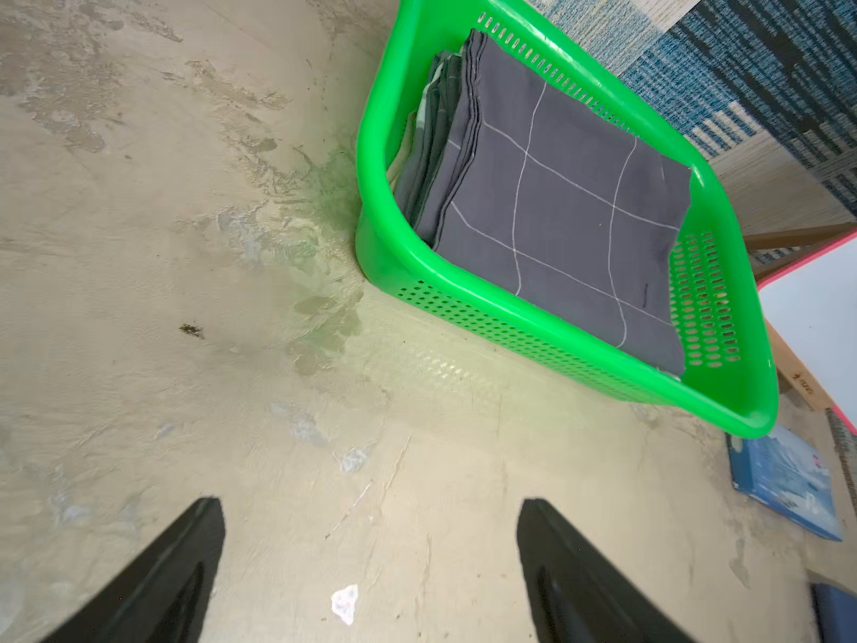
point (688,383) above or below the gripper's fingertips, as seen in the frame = above
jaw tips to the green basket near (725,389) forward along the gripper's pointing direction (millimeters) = 177
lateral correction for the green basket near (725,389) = right
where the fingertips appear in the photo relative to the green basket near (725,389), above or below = below
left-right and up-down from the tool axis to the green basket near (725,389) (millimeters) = 290 to the right / 100 down
